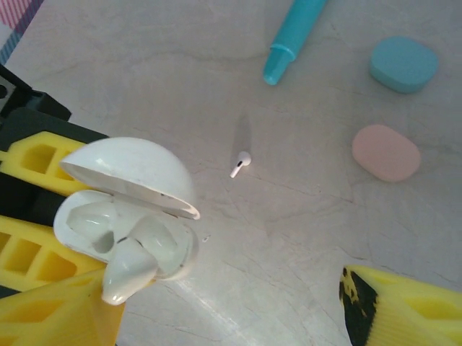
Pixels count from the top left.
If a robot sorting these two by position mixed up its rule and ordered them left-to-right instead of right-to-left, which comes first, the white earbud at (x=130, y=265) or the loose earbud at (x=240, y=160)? the white earbud
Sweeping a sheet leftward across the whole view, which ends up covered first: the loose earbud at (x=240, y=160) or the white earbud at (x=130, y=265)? the loose earbud
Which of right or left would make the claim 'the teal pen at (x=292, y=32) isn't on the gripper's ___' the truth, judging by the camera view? left
